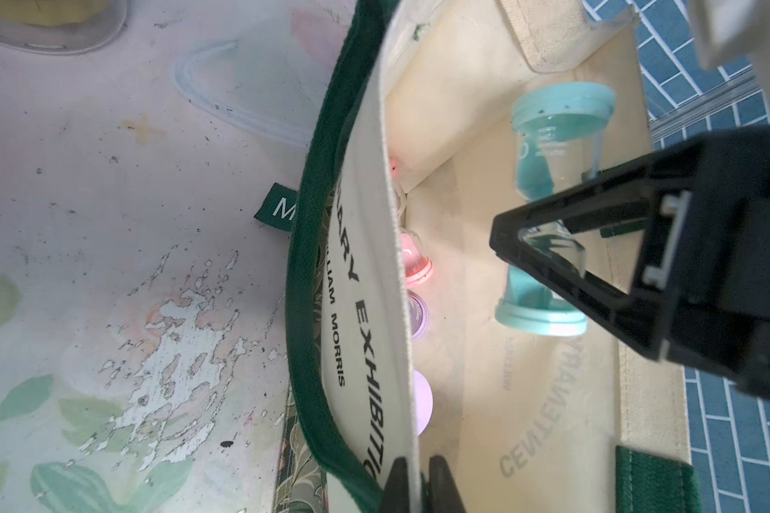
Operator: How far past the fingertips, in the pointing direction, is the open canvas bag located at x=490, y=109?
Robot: 14.8 centimeters
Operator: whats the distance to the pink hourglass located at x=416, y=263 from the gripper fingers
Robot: 19.0 centimeters
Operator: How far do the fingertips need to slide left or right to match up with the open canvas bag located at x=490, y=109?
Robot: right 4.1 centimeters
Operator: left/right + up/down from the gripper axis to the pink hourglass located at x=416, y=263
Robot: left 0.6 centimeters and down 2.7 centimeters
